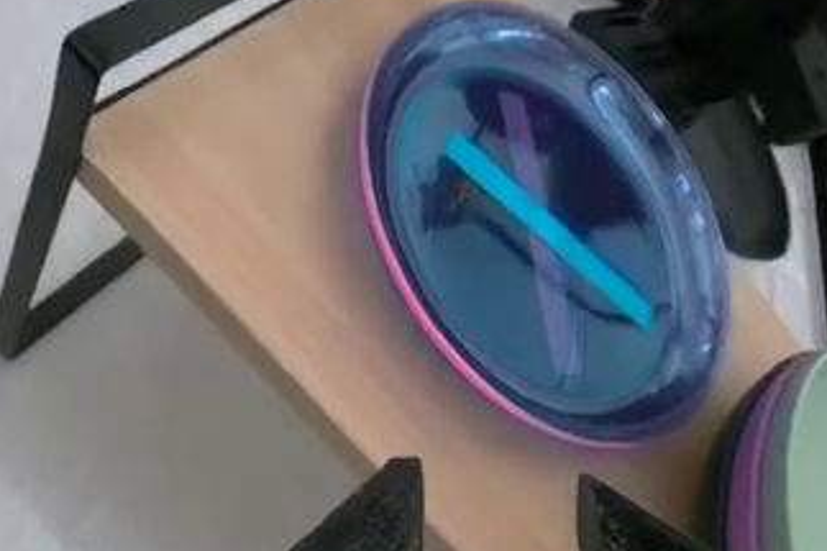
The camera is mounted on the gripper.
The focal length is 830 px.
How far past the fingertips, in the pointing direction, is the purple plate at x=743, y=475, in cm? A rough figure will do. 12
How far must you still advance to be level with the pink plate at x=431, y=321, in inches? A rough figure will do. 5
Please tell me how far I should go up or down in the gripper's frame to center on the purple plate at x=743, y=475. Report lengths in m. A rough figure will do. down by 0.07
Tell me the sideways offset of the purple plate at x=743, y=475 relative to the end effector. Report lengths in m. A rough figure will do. right by 0.09
